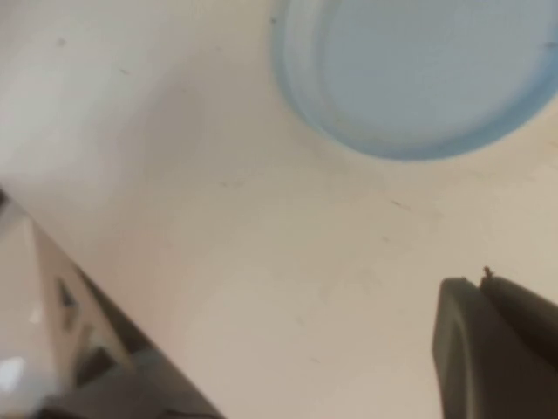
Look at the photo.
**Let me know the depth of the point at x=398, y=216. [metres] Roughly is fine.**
Roughly 0.35 m.

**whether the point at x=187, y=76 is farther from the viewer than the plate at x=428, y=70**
Yes

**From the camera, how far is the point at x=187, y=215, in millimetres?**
405 mm from the camera.

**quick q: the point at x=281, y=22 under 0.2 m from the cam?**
No

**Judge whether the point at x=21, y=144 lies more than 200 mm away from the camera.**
Yes

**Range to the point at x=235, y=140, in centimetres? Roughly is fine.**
The depth is 40 cm.

